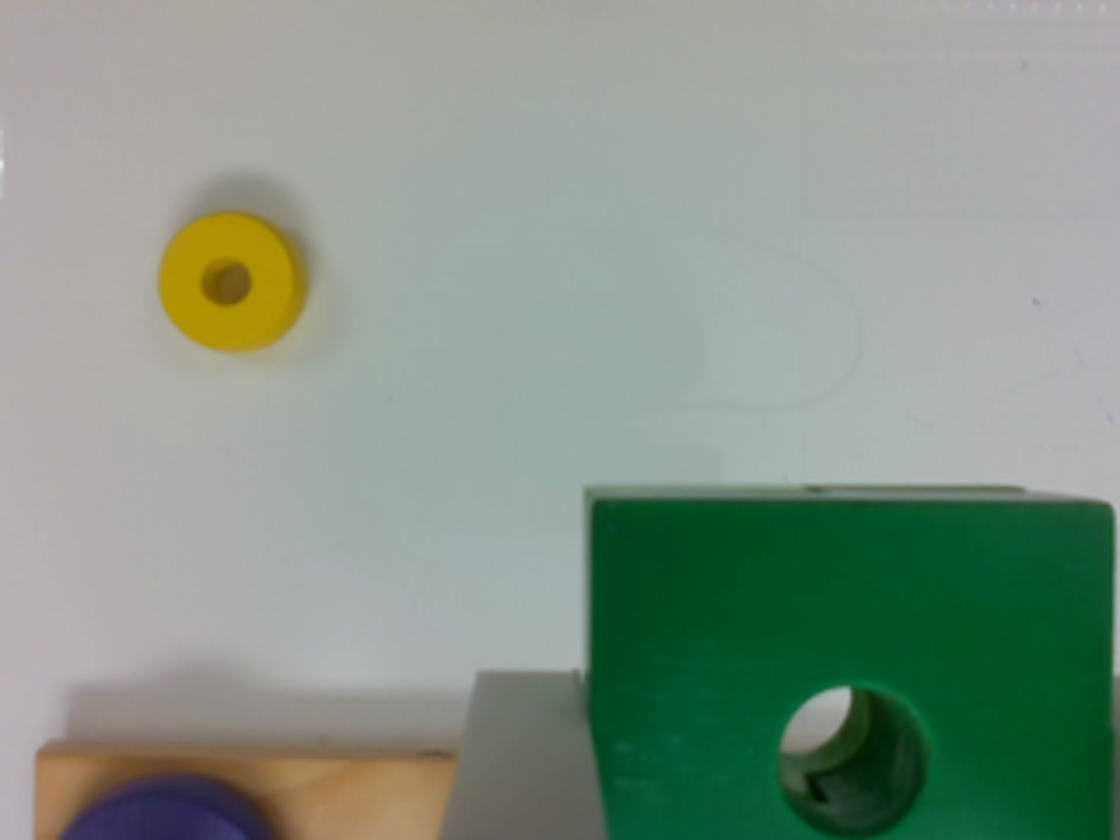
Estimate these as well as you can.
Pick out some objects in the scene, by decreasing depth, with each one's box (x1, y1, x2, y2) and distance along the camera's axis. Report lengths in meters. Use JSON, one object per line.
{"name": "yellow round ring", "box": [161, 214, 304, 350], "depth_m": 0.374}
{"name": "wooden board", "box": [35, 742, 455, 840], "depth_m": 0.359}

